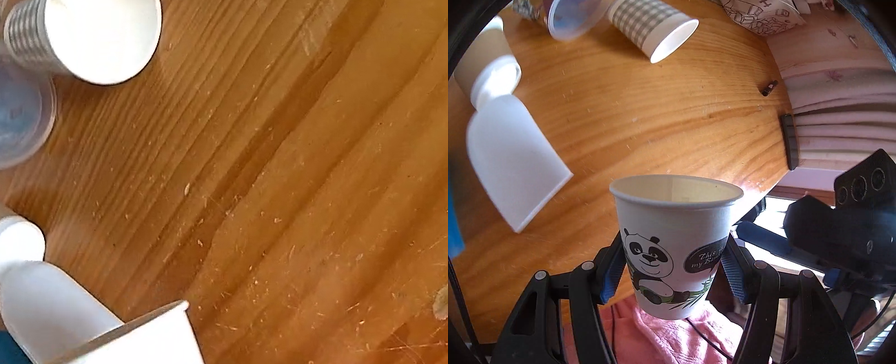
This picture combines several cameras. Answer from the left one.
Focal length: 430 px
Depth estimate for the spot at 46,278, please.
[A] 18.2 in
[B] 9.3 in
B
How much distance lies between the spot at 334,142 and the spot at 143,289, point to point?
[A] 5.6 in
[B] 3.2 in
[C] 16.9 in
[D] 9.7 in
A
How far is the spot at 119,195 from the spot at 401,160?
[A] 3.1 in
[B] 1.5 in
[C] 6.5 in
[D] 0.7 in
C
